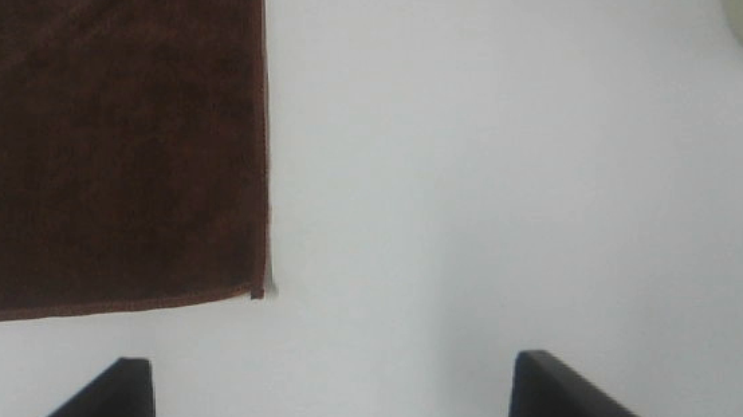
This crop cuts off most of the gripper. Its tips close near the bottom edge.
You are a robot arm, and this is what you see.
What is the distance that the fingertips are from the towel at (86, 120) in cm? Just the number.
25.4
